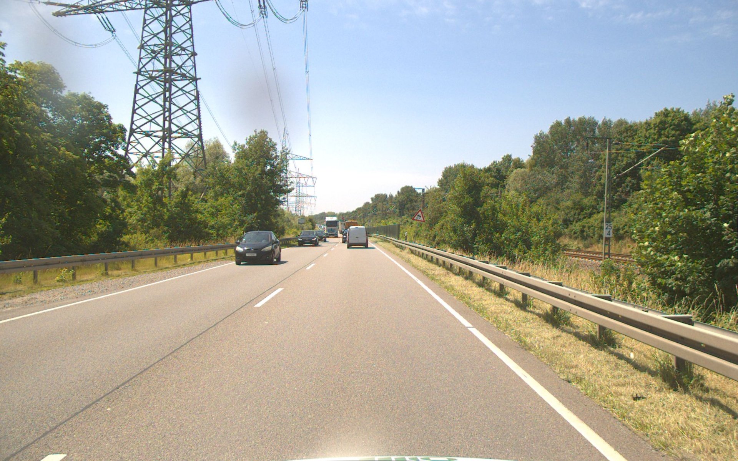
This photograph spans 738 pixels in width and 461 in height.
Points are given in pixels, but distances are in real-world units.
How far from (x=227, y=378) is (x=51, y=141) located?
2395cm

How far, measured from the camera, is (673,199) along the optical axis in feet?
39.0

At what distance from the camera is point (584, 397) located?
18.2 feet

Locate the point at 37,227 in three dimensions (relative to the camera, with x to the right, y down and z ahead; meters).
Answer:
(-13.29, 0.01, 24.42)

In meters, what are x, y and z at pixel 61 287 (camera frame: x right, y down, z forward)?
(-8.37, 1.56, 16.56)

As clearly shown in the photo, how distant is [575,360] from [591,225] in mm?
74223

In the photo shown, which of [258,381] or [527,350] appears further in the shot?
[527,350]

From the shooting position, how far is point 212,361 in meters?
7.05

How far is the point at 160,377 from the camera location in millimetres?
6277

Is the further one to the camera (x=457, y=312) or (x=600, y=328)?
(x=457, y=312)

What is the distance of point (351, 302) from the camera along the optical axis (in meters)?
12.7

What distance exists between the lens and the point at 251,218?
183ft

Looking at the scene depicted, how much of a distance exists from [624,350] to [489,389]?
7.66ft

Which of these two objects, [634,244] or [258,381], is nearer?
[258,381]

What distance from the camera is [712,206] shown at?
11.6 metres

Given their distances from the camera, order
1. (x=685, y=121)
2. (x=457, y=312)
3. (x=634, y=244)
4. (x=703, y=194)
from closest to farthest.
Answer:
1. (x=457, y=312)
2. (x=703, y=194)
3. (x=634, y=244)
4. (x=685, y=121)

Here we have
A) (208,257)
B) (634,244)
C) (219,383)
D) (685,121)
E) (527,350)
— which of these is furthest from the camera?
(685,121)

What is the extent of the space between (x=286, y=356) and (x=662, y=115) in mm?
75894

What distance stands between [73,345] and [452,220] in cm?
3231

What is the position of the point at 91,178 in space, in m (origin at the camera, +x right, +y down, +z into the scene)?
(-15.52, -2.51, 33.96)

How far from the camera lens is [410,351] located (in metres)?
7.68

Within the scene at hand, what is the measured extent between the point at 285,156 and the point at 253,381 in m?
54.1

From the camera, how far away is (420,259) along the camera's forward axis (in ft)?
95.0
